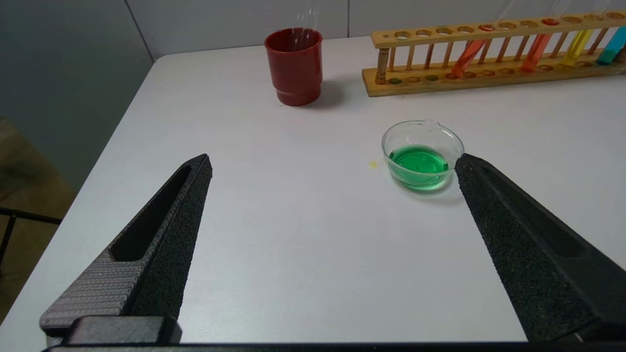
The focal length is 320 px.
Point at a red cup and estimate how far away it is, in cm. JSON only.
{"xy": [294, 64], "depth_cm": 43.0}
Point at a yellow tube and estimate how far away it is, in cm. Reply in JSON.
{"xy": [579, 42], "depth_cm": 46.4}
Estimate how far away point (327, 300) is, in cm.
28.1
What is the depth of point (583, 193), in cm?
33.8
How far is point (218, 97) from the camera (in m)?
0.506
